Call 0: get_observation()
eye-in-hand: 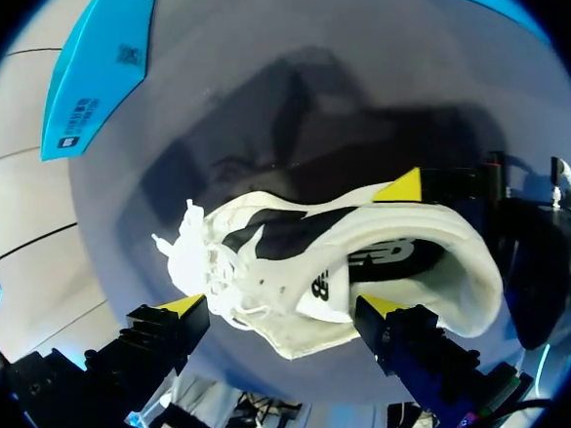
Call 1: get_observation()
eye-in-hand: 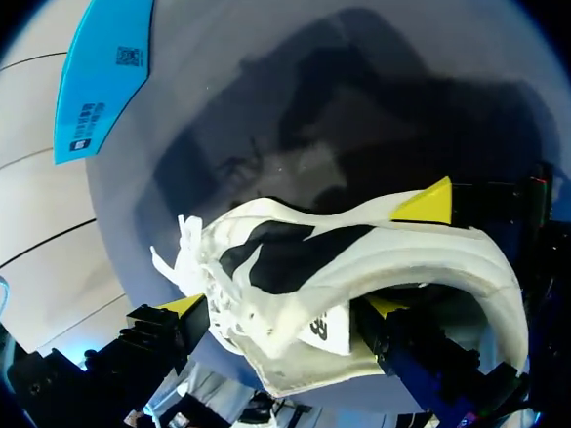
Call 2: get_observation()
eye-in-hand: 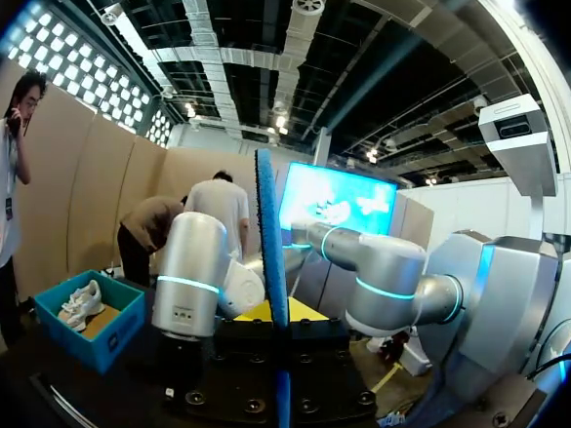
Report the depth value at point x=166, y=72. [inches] ~178.5 inches.
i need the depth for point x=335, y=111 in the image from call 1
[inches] ~5.4 inches.
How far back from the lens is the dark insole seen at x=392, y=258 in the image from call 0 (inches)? ~5.5 inches.
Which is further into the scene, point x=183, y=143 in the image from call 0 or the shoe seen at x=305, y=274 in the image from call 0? Point x=183, y=143 in the image from call 0.
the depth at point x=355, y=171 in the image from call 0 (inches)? ~6.7 inches.
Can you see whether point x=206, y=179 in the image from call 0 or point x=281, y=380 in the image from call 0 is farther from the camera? Point x=281, y=380 in the image from call 0.
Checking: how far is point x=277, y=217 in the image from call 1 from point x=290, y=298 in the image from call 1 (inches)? ~3.4 inches.
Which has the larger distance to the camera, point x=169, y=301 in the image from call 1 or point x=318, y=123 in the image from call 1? Point x=169, y=301 in the image from call 1.
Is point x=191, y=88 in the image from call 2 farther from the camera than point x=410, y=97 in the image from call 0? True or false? True.
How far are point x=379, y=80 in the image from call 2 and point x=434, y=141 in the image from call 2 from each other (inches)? ~141.0 inches.
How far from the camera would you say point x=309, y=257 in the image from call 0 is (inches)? ~3.9 inches.
